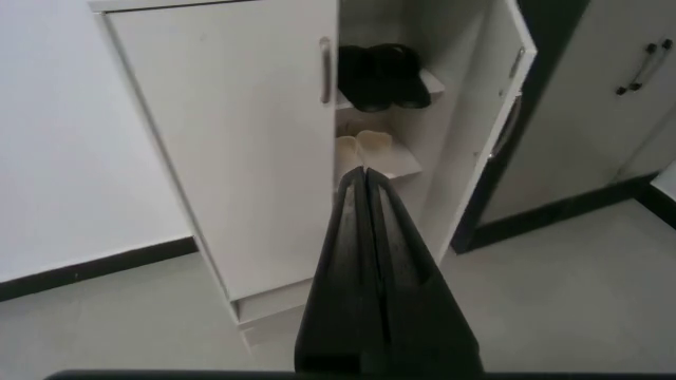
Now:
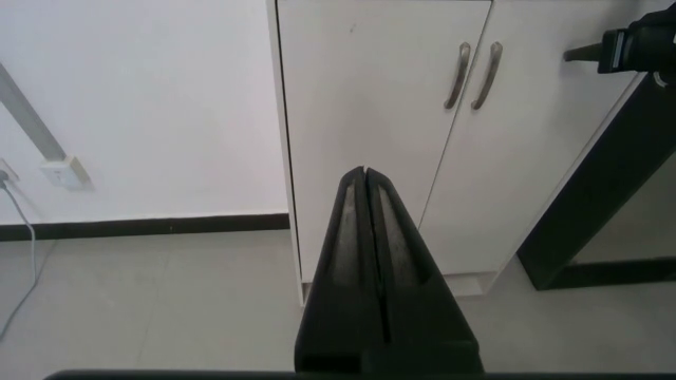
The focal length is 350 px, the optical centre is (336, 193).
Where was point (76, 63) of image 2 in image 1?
out of view
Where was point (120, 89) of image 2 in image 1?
out of view
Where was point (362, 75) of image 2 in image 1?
[228, 83]
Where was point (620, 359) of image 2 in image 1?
[535, 300]
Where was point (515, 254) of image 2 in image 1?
hidden
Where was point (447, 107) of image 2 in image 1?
[324, 101]
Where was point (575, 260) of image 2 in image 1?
[481, 221]
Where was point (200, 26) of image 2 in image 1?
[51, 50]
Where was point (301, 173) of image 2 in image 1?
[193, 192]
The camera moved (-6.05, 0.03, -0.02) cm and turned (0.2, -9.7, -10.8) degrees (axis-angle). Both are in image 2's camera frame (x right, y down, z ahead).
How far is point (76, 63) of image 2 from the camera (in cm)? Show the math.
In image 1: out of view, so can't triangulate
Estimated depth ≈ 64.2 cm
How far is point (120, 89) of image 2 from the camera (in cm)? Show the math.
In image 1: out of view, so can't triangulate
Estimated depth ≈ 68.3 cm
